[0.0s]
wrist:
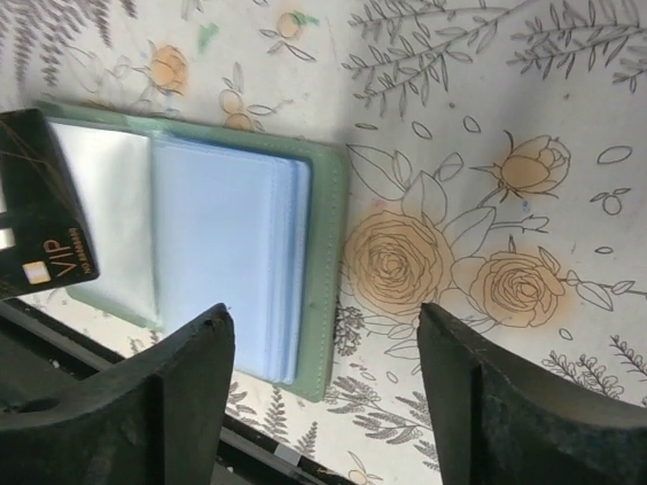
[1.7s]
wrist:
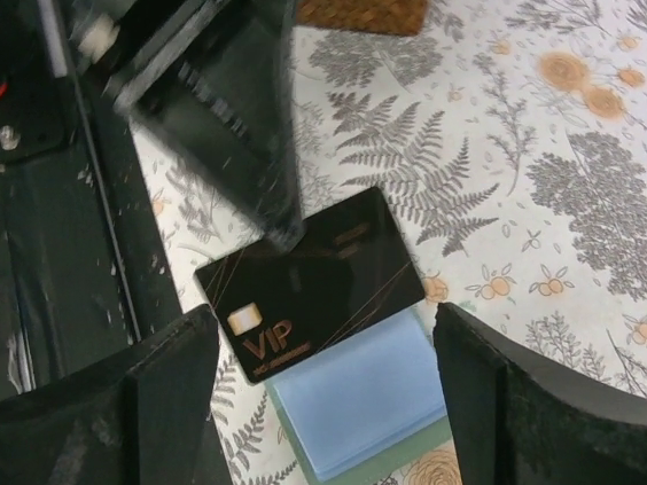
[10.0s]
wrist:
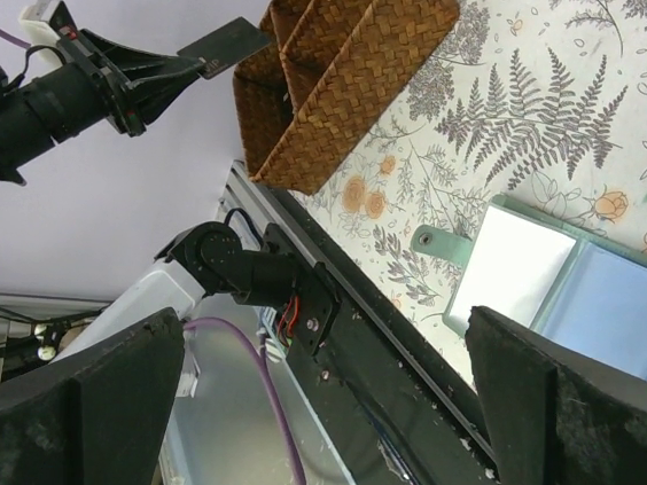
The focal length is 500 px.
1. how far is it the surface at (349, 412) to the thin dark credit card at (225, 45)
about 38.5 cm
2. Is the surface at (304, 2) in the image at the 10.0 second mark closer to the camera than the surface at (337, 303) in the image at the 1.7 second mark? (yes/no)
no
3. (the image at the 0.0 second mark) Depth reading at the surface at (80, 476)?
about 6.0 cm
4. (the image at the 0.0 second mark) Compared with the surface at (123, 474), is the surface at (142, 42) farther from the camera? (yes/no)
yes
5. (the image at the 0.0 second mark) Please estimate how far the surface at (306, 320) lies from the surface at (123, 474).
about 12.3 cm
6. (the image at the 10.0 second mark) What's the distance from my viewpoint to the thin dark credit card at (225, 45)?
about 51.2 cm
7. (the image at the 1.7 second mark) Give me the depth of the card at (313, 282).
about 20.2 cm
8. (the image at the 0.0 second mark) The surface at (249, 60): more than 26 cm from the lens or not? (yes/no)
no
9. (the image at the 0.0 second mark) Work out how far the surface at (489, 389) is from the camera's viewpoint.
about 8.4 cm
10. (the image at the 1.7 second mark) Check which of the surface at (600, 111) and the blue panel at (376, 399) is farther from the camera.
the surface at (600, 111)
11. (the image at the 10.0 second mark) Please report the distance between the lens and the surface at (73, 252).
about 78.2 cm
